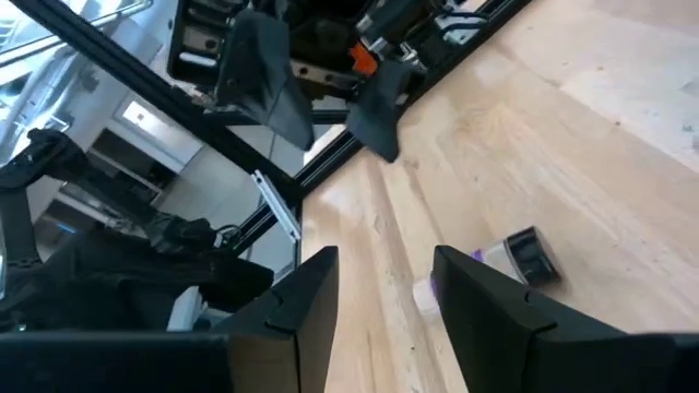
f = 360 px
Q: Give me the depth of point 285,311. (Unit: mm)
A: Approx. 65 mm
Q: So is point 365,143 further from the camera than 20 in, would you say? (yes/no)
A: No
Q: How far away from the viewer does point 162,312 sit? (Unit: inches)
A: Approx. 41.4 in
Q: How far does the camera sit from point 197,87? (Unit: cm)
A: Approx. 21.7 cm
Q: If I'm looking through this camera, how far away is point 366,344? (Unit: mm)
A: Approx. 371 mm
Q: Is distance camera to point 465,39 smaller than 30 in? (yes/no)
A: Yes
